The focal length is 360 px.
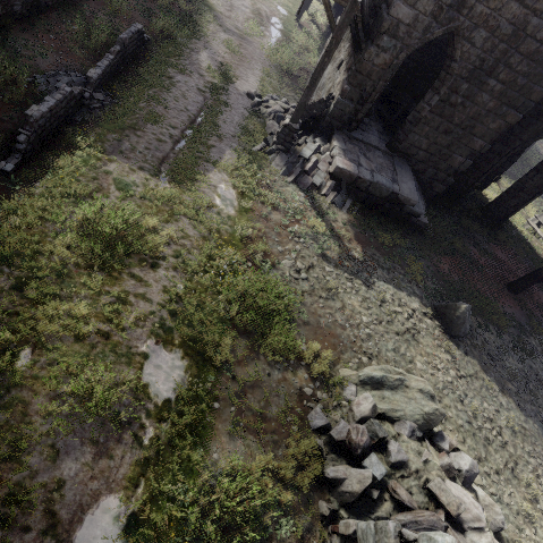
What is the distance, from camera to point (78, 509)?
439 cm

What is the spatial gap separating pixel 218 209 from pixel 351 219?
17.0ft

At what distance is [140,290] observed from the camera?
23.3ft

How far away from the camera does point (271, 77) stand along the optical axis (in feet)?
57.1

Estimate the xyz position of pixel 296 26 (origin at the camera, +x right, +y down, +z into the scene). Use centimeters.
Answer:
(145, -1505, 2415)

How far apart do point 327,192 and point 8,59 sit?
9597mm

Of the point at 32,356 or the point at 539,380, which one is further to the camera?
the point at 539,380

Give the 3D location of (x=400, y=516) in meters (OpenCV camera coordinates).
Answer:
(2.20, 4.19, 5.97)

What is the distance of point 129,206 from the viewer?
8.36 m

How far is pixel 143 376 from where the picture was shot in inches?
234

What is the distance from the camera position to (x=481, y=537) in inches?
249

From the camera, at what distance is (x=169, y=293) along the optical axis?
7345mm

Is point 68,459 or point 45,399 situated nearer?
point 68,459

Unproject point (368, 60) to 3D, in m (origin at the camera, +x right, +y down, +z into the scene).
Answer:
(3.08, -6.69, 12.52)

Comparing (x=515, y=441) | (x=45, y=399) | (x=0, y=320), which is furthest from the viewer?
(x=515, y=441)

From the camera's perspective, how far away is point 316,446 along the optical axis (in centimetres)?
650

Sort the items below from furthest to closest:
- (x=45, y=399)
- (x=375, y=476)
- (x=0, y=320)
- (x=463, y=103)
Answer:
1. (x=463, y=103)
2. (x=375, y=476)
3. (x=0, y=320)
4. (x=45, y=399)

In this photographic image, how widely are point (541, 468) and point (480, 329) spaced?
4.29m

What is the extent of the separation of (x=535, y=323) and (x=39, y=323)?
1611 centimetres

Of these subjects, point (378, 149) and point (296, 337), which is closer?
point (296, 337)

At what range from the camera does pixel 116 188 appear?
8.66 meters

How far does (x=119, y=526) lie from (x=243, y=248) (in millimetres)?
6479

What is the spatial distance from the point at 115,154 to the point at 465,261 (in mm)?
13141
